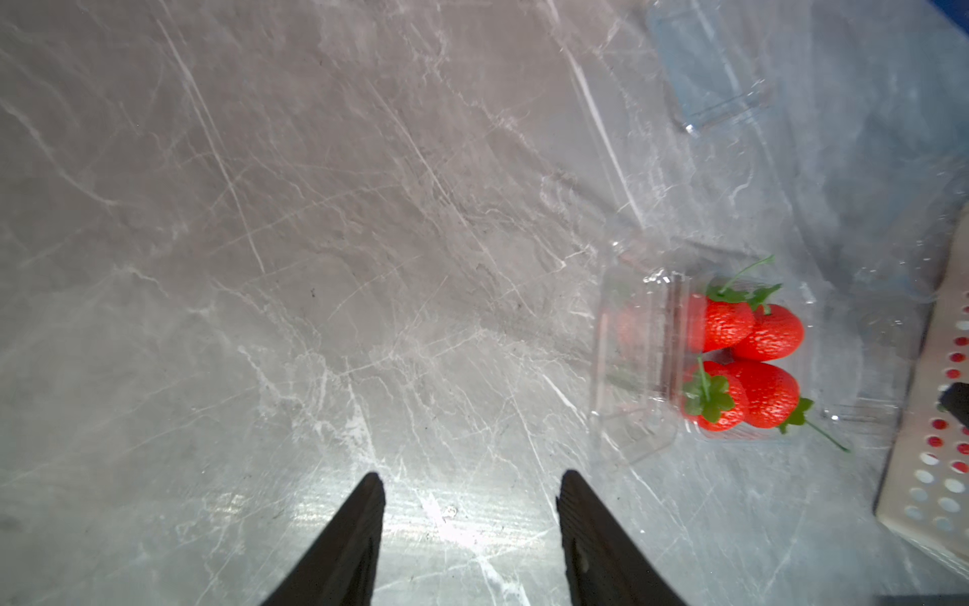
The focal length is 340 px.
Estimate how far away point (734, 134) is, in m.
0.261
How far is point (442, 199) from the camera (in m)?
0.198
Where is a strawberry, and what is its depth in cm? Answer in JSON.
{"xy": [775, 337], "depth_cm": 22.1}
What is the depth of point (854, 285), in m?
0.295
